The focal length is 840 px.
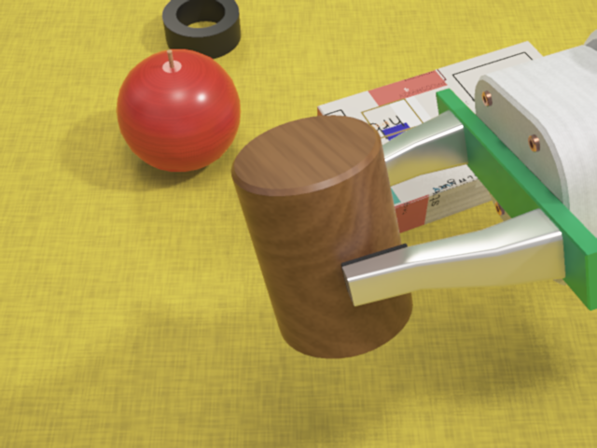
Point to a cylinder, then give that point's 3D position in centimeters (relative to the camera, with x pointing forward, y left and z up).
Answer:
(318, 227), at (22.9, -0.5, -0.1)

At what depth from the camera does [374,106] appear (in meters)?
0.476

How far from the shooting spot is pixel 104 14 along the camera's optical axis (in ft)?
1.883

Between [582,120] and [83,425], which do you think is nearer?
[582,120]

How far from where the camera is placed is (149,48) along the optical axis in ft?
1.805

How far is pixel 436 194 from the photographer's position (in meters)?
0.435

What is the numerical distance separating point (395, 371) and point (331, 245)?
0.178 m

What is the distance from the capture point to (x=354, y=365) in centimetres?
39.8

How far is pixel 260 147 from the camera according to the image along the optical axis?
0.817 ft

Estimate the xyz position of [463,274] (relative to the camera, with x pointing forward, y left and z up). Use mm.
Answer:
(228, -45, -14)

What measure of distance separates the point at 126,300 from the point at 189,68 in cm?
12.5

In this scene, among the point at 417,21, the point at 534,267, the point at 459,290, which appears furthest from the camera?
the point at 417,21

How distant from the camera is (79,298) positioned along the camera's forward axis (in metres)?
0.424

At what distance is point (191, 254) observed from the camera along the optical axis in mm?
441

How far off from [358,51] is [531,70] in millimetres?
296

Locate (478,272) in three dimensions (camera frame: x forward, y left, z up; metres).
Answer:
(0.227, -0.049, -0.013)

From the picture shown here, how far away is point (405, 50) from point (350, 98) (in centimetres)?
8.6

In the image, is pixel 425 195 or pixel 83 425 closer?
pixel 83 425
